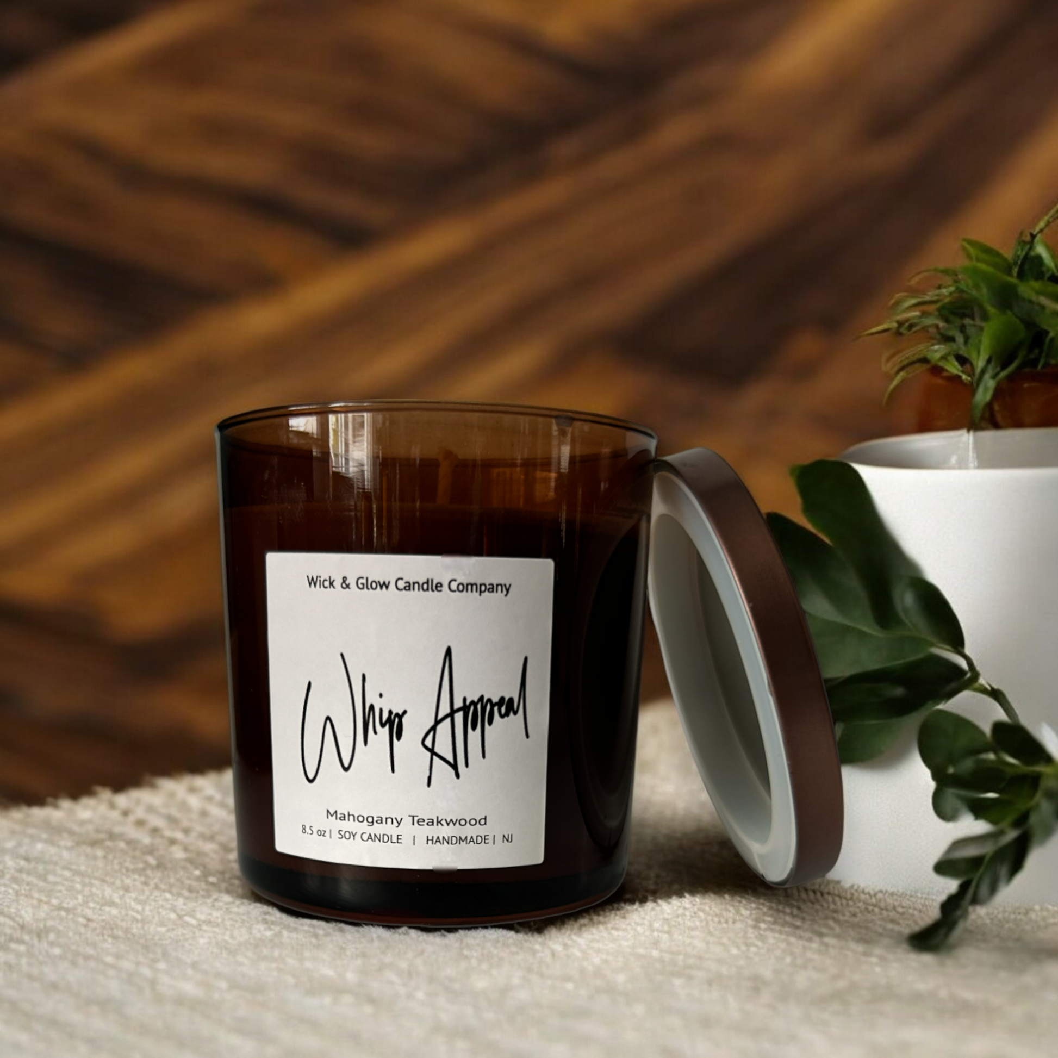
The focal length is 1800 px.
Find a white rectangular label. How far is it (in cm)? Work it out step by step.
Pixel: (409, 707)
Endpoints: (386, 554), (437, 869)
Size in the image = √((437 − 386)² + (869 − 554)²) = 319 px
True size ≈ 5.8 cm
Depth = focal length × true size / size in the image = 1800 × 5.8 / 319 = 32.7 cm
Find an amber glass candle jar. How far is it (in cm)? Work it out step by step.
Pixel: (433, 655)
Endpoints: (433, 405), (437, 921)
Size in the image = √((437 − 433)² + (921 − 405)²) = 516 px
True size ≈ 9.5 cm
Depth = focal length × true size / size in the image = 1800 × 9.5 / 516 = 33.1 cm
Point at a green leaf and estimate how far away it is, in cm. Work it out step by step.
Pixel: (856, 533)
Endpoints: (816, 461), (907, 627)
Size in the image = √((907 − 816)² + (627 − 461)²) = 189 px
True size ≈ 3.7 cm
Depth = focal length × true size / size in the image = 1800 × 3.7 / 189 = 35.2 cm
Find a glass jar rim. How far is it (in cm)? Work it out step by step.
Pixel: (429, 406)
Endpoints: (222, 419), (657, 438)
Size in the image = √((657 − 222)² + (438 − 419)²) = 435 px
True size ≈ 8.1 cm
Depth = focal length × true size / size in the image = 1800 × 8.1 / 435 = 33.5 cm
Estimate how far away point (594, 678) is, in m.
0.344
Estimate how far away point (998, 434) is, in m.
0.355
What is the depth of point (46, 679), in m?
0.468
